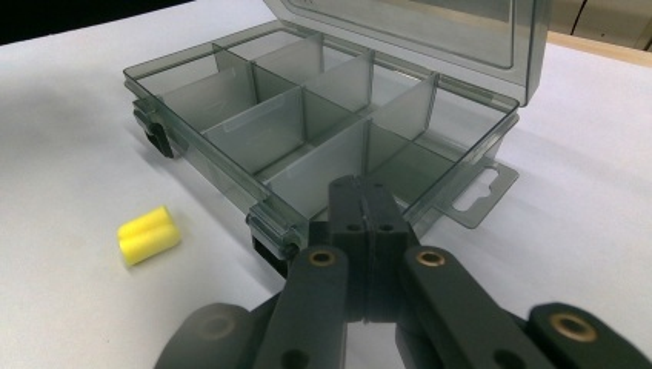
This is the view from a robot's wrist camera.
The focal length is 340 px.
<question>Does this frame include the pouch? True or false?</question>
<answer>false</answer>
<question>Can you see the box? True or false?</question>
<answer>true</answer>
